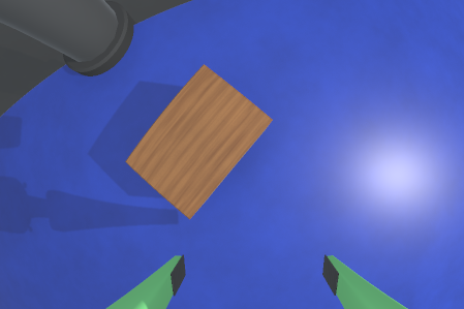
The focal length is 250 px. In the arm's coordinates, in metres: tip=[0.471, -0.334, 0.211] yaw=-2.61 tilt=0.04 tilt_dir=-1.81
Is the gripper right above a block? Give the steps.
Block: at (197, 141)
Going straight down, the gripper lands at: (249, 218)
Offset right in the picture ≈ -0.036 m
Offset up in the picture ≈ 0.070 m
Picture right, in the arm's axes = (cos(yaw), sin(yaw)) = (cos(-2.61), sin(-2.61)) = (-0.862, -0.507)
Picture up, in the arm's axes = (-sin(yaw), cos(yaw)) = (0.507, -0.862)
Move = offset right · picture right + offset up · picture up = -0.036 · (-0.862, -0.507) + 0.070 · (0.507, -0.862) = (0.067, -0.042) m
Target = tip + move = (0.471, -0.334) + (0.067, -0.042) = (0.538, -0.376) m
Length of the move = √(0.067² + (-0.042)²) = 0.079 m
Lined up (within 0.02 m)? 0.079 ≥ 0.02, so no
